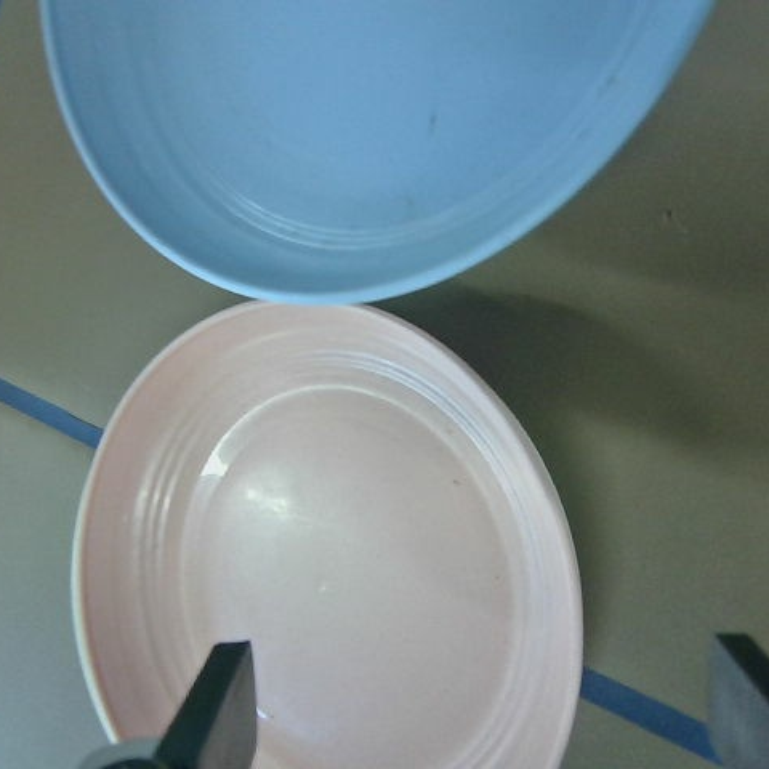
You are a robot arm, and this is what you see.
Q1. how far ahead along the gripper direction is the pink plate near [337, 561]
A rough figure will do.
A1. About 5 in.

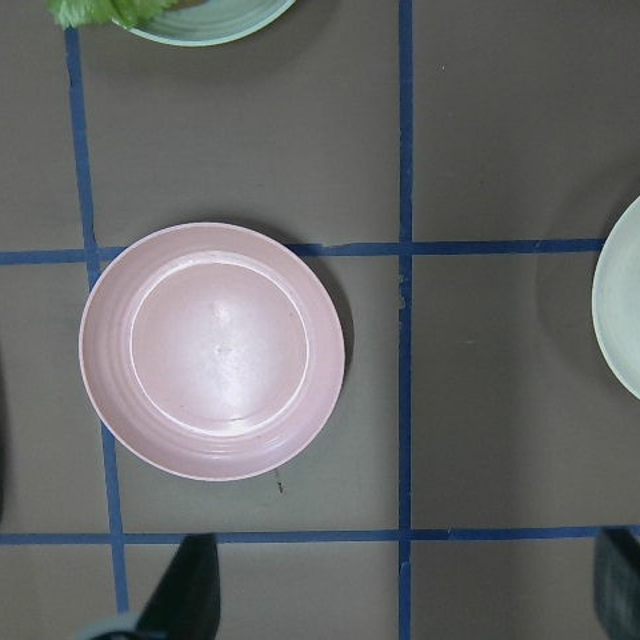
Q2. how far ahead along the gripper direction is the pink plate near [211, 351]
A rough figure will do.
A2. About 13 in.

